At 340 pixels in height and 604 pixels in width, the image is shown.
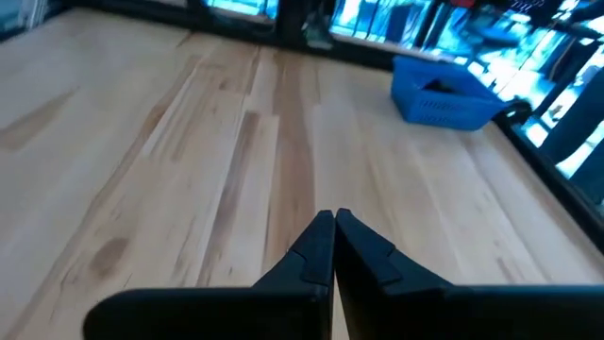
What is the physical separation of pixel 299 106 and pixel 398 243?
234 mm

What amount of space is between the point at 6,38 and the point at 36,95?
0.151m

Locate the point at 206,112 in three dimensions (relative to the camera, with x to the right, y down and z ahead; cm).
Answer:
(-12.3, -6.9, 37.1)

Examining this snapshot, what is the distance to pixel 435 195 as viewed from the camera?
1.134ft

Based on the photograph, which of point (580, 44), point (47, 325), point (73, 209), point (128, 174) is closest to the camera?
point (47, 325)

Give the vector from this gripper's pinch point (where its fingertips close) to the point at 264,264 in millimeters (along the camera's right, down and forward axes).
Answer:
(-44, 56, 130)

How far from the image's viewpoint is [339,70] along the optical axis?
55.0 cm

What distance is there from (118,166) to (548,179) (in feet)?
1.682

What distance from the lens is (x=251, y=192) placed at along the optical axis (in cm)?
29.2

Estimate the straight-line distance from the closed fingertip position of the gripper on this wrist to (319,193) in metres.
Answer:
0.201

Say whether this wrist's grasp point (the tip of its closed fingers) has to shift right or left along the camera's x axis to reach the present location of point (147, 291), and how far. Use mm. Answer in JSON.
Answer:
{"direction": "left", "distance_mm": 29}

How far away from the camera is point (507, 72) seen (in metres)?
3.220

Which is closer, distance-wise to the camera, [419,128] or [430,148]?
[430,148]

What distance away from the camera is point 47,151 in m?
0.276

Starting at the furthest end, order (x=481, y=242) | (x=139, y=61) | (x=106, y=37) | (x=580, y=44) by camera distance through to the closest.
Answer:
(x=580, y=44) > (x=106, y=37) > (x=139, y=61) > (x=481, y=242)

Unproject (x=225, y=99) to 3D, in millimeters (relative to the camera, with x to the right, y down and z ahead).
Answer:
(-108, -92, 401)

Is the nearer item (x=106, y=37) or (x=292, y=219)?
(x=292, y=219)

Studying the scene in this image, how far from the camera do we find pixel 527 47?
3066 millimetres

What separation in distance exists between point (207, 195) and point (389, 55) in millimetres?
497

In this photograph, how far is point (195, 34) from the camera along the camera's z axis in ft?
1.756

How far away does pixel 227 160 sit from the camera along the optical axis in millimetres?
317

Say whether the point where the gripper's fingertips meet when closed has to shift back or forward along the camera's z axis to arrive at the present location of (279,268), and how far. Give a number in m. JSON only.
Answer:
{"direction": "back", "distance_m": 0.046}

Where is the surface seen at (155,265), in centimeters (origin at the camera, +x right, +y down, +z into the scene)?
(-11.0, 6.9, 22.0)

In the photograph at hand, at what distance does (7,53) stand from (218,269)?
40.0 cm

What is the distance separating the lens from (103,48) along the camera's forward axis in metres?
0.431

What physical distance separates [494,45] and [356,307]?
12.304ft
